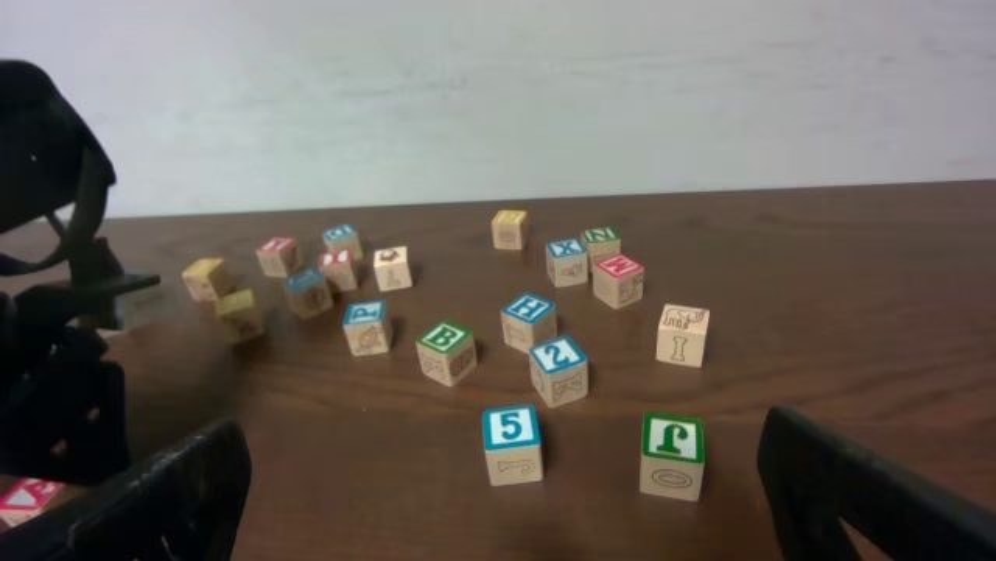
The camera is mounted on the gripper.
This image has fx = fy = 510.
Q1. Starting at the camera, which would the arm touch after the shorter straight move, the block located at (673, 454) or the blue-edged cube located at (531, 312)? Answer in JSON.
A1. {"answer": "the block"}

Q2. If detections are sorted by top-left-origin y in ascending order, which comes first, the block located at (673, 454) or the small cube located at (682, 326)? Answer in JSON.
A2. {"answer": "the small cube"}

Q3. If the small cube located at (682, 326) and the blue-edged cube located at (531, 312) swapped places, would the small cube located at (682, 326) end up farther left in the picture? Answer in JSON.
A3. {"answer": "yes"}

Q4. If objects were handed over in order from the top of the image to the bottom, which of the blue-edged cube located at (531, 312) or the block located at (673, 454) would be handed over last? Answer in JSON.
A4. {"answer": "the block"}

